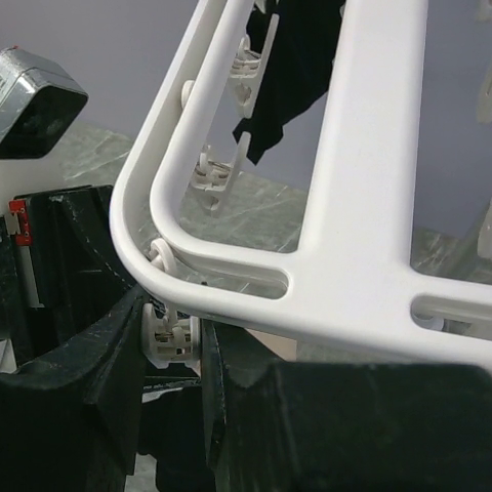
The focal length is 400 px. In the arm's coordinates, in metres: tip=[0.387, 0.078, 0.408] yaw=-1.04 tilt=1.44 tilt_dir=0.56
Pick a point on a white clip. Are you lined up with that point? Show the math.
White clip: pixel (170, 338)
Going straight down, the gripper lands at: (173, 293)
Gap right in the image ≈ 0.002 m
Gap up in the image ≈ -0.022 m
Image right, in the arm's axes = (cos(yaw), sin(yaw)) = (cos(-1.04), sin(-1.04)) = (0.506, -0.862)
Image up, in the arm's axes = (-sin(yaw), cos(yaw)) = (0.862, 0.506)
Move = gap right × image right + gap up × image up = 0.002 × (0.506, -0.862) + (-0.022) × (0.862, 0.506) = (-0.018, -0.013) m
Target = tip + move = (0.387, 0.078) + (-0.018, -0.013) = (0.369, 0.065) m
Length of the move = √((-0.018)² + (-0.013)²) = 0.022 m
Lined up (within 0.02 m)? 0.022 ≥ 0.02, so no
